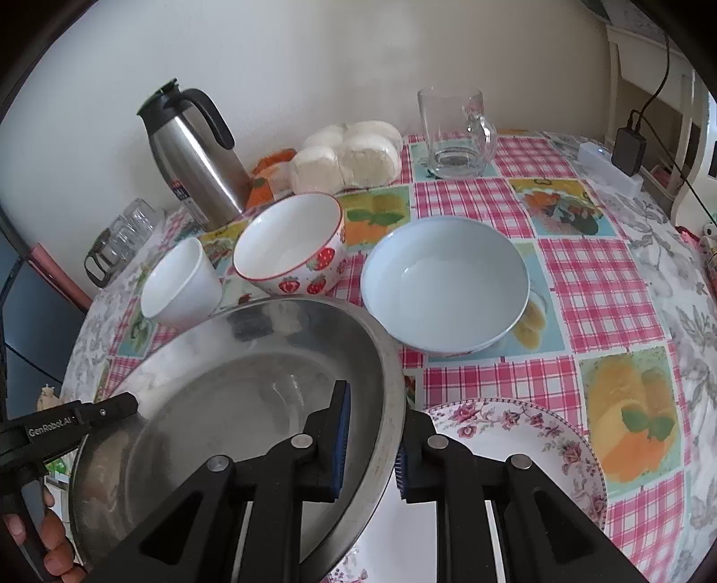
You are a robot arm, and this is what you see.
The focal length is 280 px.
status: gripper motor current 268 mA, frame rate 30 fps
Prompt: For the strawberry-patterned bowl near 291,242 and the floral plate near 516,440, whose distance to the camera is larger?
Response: strawberry-patterned bowl

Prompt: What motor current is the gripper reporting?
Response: 268 mA

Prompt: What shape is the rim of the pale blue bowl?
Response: Round

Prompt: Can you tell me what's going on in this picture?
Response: A black gripper is held over a table with a checked, fruit-printed cloth, where a large steel basin, bowls, a floral plate, a thermos and glass mugs are set out.

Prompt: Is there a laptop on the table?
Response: No, there isn't.

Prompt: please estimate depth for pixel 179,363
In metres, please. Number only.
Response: 0.170

